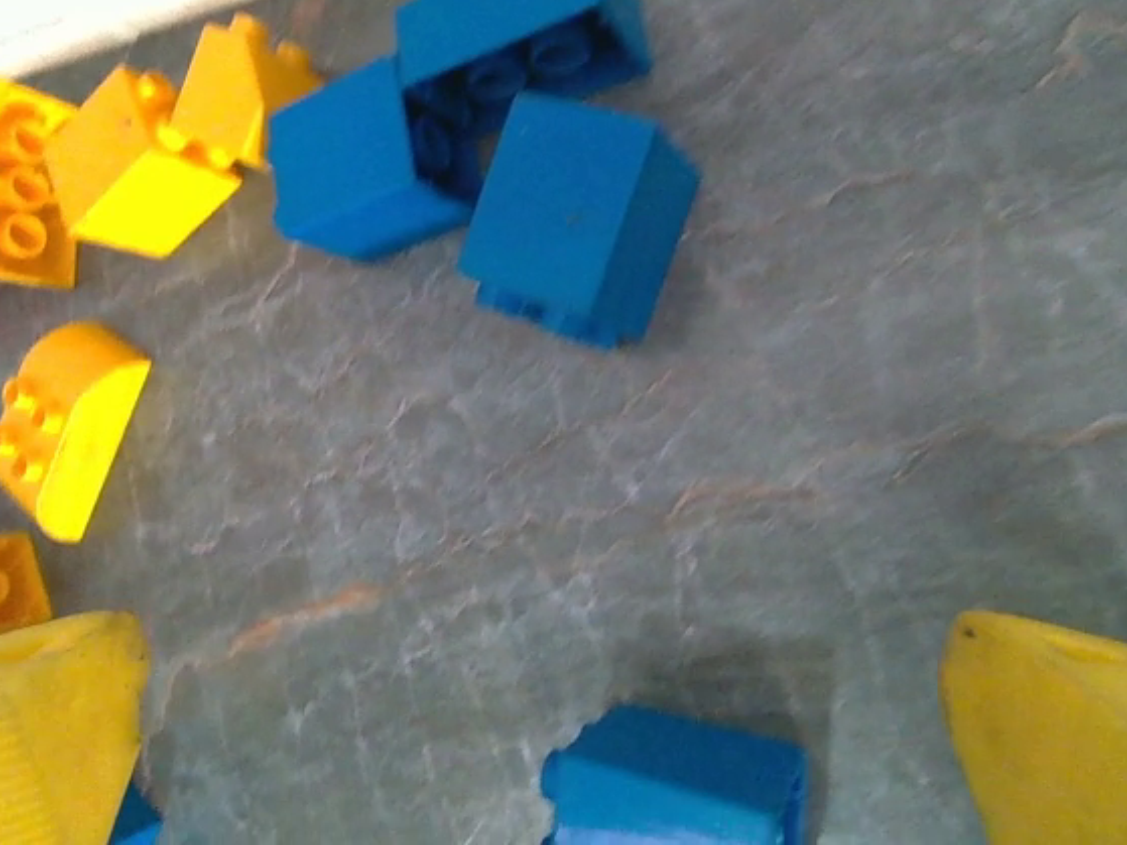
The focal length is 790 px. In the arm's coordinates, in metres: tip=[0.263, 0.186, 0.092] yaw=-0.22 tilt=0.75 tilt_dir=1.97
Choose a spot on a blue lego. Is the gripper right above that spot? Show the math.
Blue lego: pixel (676, 781)
Spot straight below the gripper: (724, 572)
Error right in the picture ≈ -0.001 m
Error up in the picture ≈ -0.031 m
Picture right, in the arm's axes = (cos(yaw), sin(yaw)) = (cos(-0.22), sin(-0.22)) = (0.976, -0.218)
Picture up, in the arm's axes = (-sin(yaw), cos(yaw)) = (0.218, 0.976)
Move = error right · picture right + error up · picture up = -0.001 · (0.976, -0.218) + (-0.031) · (0.218, 0.976) = (-0.008, -0.030) m
Goal = tip + move = (0.263, 0.186) + (-0.008, -0.030) = (0.255, 0.156) m
Length of the move = √((-0.008)² + (-0.030)²) = 0.031 m
Lined up (within 0.02 m)? 0.031 ≥ 0.02, so no
